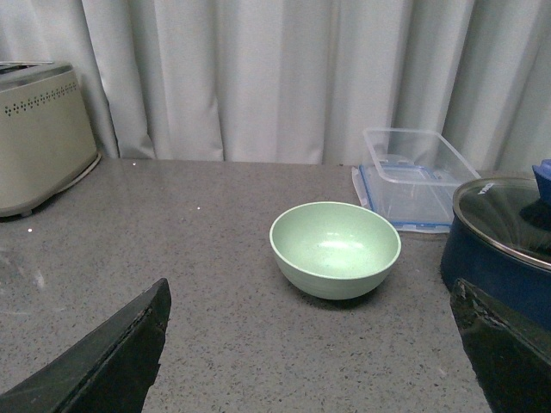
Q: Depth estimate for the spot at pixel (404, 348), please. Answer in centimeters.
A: ~30.8 centimeters
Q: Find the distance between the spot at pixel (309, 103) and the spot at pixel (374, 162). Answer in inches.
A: ~7.6 inches
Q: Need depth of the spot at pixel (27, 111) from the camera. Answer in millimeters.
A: ~488 millimeters
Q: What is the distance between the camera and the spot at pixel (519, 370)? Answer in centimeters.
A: ~7.4 centimeters
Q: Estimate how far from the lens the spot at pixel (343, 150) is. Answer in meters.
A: ~0.667 meters
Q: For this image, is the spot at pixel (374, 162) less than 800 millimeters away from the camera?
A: yes
